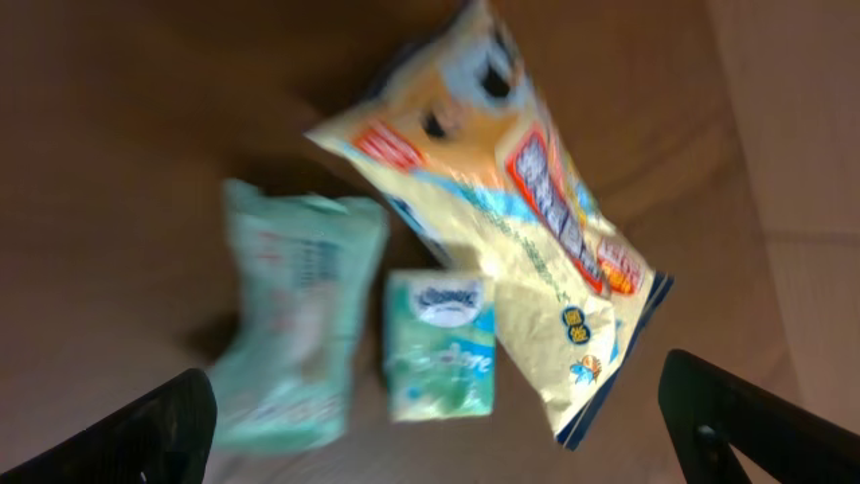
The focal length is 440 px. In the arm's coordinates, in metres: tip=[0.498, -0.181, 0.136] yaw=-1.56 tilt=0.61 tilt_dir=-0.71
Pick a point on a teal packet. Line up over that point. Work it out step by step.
Teal packet: pixel (305, 239)
Where the gripper would land: (322, 320)
Gap right in the image ~ -0.009 m
Gap up in the image ~ 0.036 m
Image right, in the arm's axes = (cos(yaw), sin(yaw)) = (cos(-1.56), sin(-1.56)) = (0.011, -1.000)
Image up, in the arm's axes = (-sin(yaw), cos(yaw)) = (1.000, 0.011)
Move = gap right * image right + gap up * image up = -0.009 * (0.011, -1.000) + 0.036 * (1.000, 0.011) = (0.036, 0.009) m
Target = tip + move = (0.498, -0.181) + (0.036, 0.009) = (0.534, -0.172) m
Distance to move = sqrt(0.036**2 + 0.009**2) = 0.037 m
Lined up to begin with (within 0.02 m)? 0.037 >= 0.02, so no
